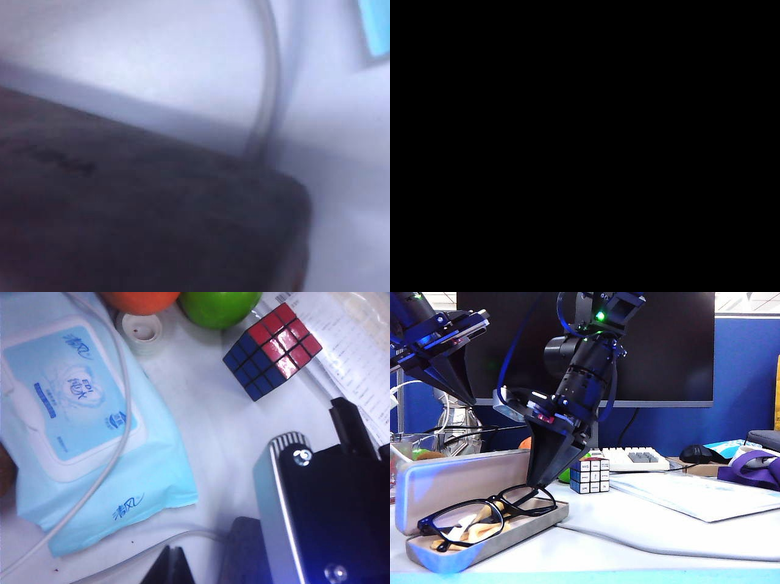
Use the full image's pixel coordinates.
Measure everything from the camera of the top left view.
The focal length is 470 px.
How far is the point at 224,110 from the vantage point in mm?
135

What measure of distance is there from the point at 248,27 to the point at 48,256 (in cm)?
8.7

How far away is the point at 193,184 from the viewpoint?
93 millimetres

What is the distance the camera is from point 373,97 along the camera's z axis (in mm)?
119

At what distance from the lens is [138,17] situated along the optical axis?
0.470ft

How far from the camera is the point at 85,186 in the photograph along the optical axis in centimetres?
8.6

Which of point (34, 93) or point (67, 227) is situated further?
point (34, 93)

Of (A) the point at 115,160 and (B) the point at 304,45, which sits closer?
(A) the point at 115,160

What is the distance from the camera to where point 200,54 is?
13.7 cm

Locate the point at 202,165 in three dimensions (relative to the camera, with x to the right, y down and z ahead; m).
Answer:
(0.002, 0.004, 0.104)

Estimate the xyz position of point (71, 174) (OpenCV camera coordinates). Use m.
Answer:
(-0.023, 0.005, 0.090)

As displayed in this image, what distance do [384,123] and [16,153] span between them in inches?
3.45

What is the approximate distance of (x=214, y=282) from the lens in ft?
0.212

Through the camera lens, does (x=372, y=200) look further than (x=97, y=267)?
Yes

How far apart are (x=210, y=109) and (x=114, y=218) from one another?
6.6 centimetres

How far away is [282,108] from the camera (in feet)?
0.423

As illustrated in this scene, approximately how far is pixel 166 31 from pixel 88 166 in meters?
0.060

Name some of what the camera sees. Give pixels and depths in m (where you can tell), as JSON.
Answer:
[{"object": "white cable", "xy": [271, 67]}, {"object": "blurred grey case", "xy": [100, 232], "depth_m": 0.073}]
